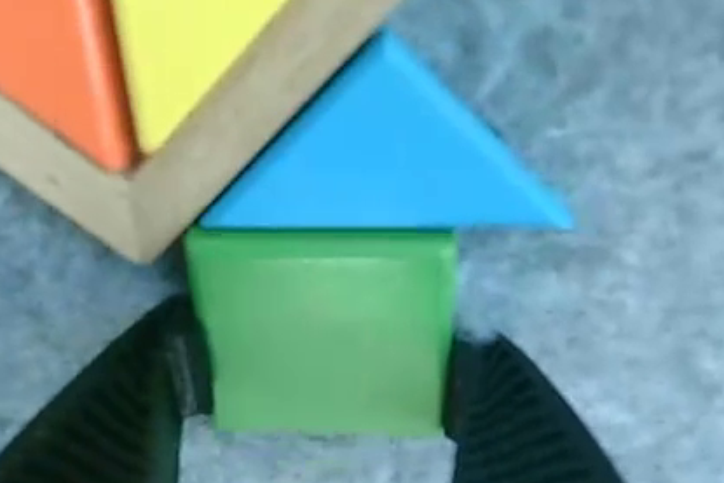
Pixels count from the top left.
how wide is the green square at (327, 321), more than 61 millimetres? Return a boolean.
False
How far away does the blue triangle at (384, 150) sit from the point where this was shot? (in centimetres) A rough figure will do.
10 centimetres.
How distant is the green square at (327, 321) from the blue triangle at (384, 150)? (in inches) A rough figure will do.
1 inch.
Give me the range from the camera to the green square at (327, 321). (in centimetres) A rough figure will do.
11 centimetres.
